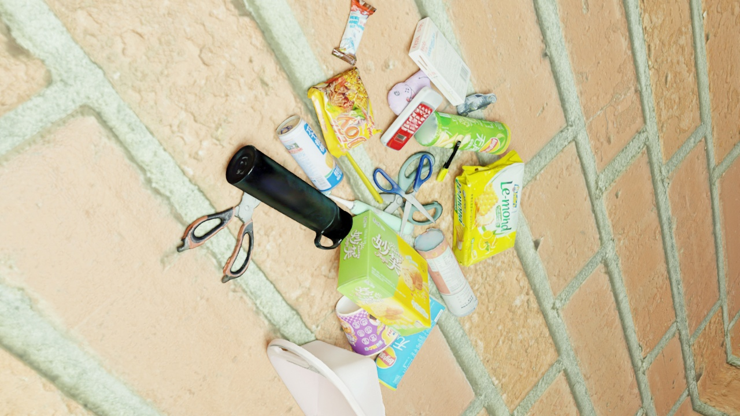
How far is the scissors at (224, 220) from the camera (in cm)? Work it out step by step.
Opposite edges: (177, 250), (260, 201)
True size across the line of sight ≈ 15.8 cm
Apparent size = √((260 - 177)² + (250 - 201)²) = 96 px
Focal length ≈ 530 px
Distance from the camera = focal length × true size / apparent size = 530 × 15.8 / 96 = 87.2 cm
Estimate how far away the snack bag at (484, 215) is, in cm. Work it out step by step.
Opposite edges: (514, 150), (463, 265)
True size across the line of sight ≈ 27.4 cm
Apparent size = √((514 - 463)² + (265 - 150)²) = 126 px
Distance from the camera = focal length × true size / apparent size = 530 × 27.4 / 126 = 115.3 cm
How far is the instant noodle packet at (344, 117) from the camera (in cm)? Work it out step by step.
Opposite edges: (330, 77), (357, 146)
True size across the line of sight ≈ 12.6 cm
Apparent size = √((357 - 330)² + (146 - 77)²) = 74 px
Distance from the camera = focal length × true size / apparent size = 530 × 12.6 / 74 = 90.2 cm
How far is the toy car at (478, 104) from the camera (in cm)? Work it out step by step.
Opposite edges: (456, 110), (495, 94)
True size across the line of sight ≈ 8.6 cm
Apparent size = √((495 - 456)² + (110 - 94)²) = 42 px
Distance from the camera = focal length × true size / apparent size = 530 × 8.6 / 42 = 108.5 cm
